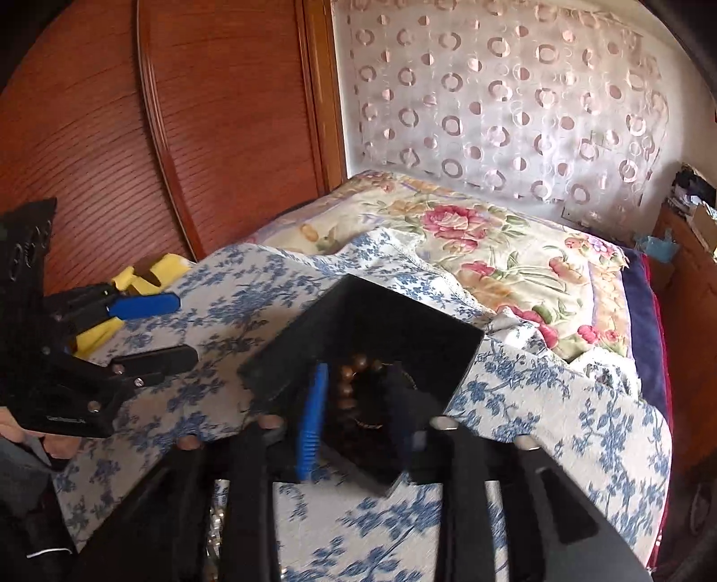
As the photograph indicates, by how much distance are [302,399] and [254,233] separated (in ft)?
2.997

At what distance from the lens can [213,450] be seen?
0.064m

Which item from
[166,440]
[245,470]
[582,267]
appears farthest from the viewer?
[582,267]

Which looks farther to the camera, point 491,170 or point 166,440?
point 491,170

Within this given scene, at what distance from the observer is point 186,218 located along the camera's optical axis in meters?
0.759

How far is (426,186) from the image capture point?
1216 mm

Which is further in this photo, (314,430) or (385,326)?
(385,326)

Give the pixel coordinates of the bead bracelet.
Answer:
(347,379)

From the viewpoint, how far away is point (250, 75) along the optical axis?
0.703m

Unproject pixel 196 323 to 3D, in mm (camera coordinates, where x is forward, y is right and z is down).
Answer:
(296, -196, 25)

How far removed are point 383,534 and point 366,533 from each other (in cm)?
1.1

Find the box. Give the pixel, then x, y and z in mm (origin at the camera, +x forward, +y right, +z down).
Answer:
[403,305], at (215, 36, 2)

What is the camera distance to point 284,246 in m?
0.816

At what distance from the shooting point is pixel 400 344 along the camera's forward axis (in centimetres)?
23.5

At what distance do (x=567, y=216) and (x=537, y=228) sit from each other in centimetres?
89.6

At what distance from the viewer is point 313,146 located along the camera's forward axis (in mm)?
1127

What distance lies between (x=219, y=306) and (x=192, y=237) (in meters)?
0.672

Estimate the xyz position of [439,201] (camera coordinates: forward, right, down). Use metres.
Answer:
(1.119, 0.363, -0.441)

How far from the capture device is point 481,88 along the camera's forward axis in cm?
122.5
